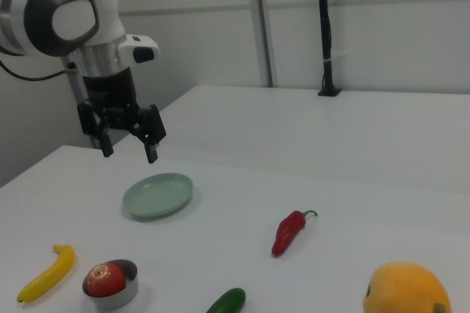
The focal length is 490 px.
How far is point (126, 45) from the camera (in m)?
0.74
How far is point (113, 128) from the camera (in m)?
0.84
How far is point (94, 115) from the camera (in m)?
0.86
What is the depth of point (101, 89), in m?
0.76
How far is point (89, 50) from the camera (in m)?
0.72
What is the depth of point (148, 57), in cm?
77.2
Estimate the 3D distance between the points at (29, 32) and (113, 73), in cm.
15.8
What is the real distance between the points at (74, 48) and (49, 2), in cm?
6.9
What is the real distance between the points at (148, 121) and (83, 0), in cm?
20.9
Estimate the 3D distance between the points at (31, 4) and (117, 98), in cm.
19.7
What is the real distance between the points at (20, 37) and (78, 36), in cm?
7.0
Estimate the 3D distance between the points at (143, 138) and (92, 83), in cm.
11.9
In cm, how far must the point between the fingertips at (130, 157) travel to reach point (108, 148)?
4.5
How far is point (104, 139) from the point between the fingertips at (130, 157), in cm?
5.4
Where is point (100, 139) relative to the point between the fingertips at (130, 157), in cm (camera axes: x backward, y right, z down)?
1.8, -4.9, -3.1
